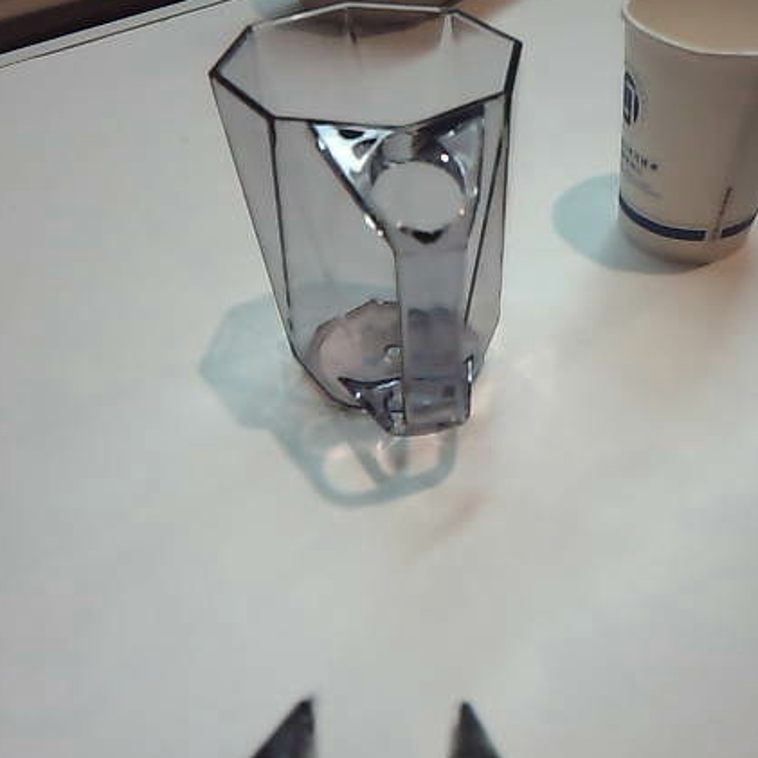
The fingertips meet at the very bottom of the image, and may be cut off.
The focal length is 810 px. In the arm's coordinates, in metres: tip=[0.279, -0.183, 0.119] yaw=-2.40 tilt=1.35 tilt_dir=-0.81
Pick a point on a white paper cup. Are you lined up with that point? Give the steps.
White paper cup: at (694, 189)
Spot straight below the gripper: below the image
Error right in the image ≈ 0.086 m
Error up in the image ≈ 0.229 m
Image right, in the arm's axes = (cos(yaw), sin(yaw)) = (cos(-2.40), sin(-2.40)) = (-0.737, -0.675)
Image up, in the arm's axes = (-sin(yaw), cos(yaw)) = (0.675, -0.737)
Move = error right · image right + error up · image up = 0.086 · (-0.737, -0.675) + 0.229 · (0.675, -0.737) = (0.091, -0.227) m
New position = tip + move = (0.279, -0.183) + (0.091, -0.227) = (0.370, -0.410) m
Distance to move = √(0.091² + (-0.227)²) = 0.245 m
Lined up (within 0.02 m)? 0.245 ≥ 0.02, so no
